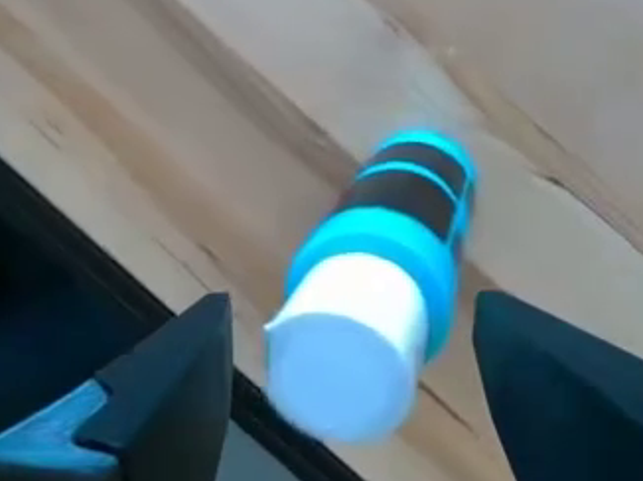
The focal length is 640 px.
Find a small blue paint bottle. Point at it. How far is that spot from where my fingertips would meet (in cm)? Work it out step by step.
Where the fingertips would meet: at (365, 314), depth: about 10.9 cm
Small blue paint bottle: at (359, 324), depth: about 10.1 cm
Ahead = object depth - fingertip depth = 10.1 - 10.9 = -0.8 cm
Right of the fingertips: about -0.2 cm
Down from the fingertips: about 0.0 cm
Total distance = sqrt(ahead^2 + right^2 + down^2) = sqrt((-0.8)^2 + (-0.2)^2 + 0.0^2) = 0.8 cm
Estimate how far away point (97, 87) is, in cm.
21.5
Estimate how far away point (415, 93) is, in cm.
18.2
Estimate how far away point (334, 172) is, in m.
0.199
